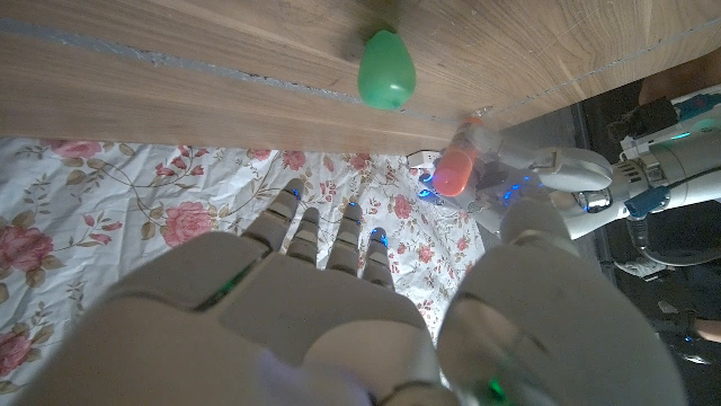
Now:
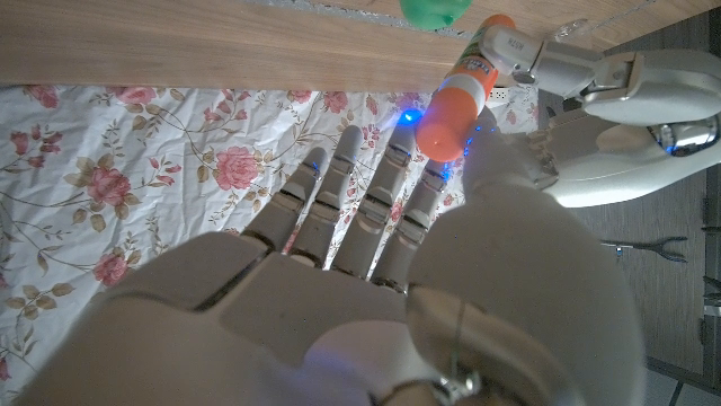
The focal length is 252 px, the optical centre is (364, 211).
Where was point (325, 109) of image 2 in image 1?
[284, 167]
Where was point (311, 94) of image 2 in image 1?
[270, 152]
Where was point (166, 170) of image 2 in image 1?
[102, 228]
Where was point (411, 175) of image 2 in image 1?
[367, 226]
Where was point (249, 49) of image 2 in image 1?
[215, 112]
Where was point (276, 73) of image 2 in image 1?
[238, 134]
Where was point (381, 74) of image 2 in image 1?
[337, 138]
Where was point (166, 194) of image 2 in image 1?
[98, 255]
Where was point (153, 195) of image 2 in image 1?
[82, 256]
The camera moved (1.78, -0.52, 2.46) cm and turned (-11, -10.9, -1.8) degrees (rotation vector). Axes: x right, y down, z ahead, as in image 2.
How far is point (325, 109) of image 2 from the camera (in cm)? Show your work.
Match in image 1: (284, 167)
Lens distortion: small, but non-square pixels can throw off triangulation
Depth by eye ≈ 58.6 cm
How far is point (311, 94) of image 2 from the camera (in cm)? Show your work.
Match in image 1: (270, 152)
Lens distortion: small, but non-square pixels can throw off triangulation
Depth by eye ≈ 57.3 cm
